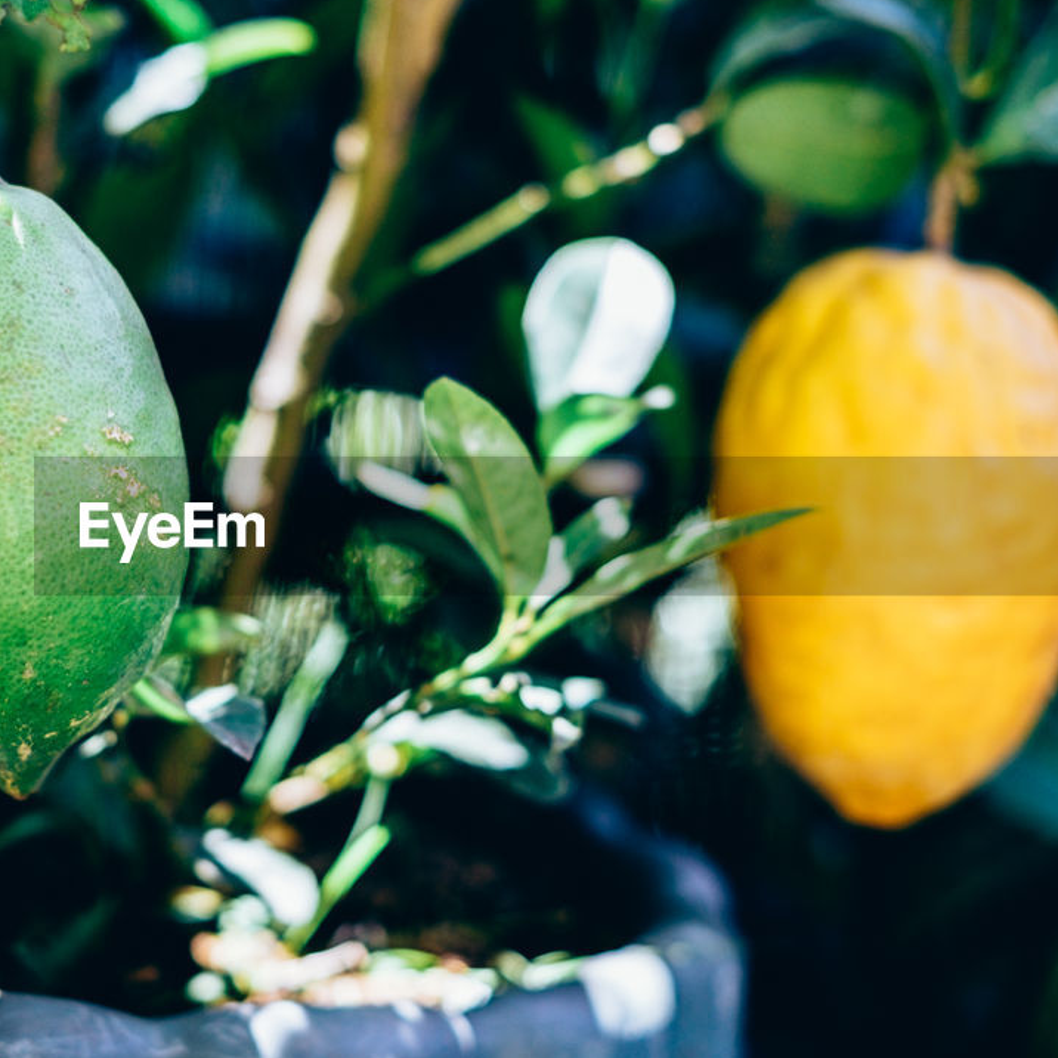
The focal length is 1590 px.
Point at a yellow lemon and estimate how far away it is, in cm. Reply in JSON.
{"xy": [906, 522], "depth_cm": 31.9}
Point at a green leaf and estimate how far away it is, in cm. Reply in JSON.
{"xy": [653, 563], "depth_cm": 27.1}
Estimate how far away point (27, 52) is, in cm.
36.0
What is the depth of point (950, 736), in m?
0.329
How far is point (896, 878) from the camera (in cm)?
41.8
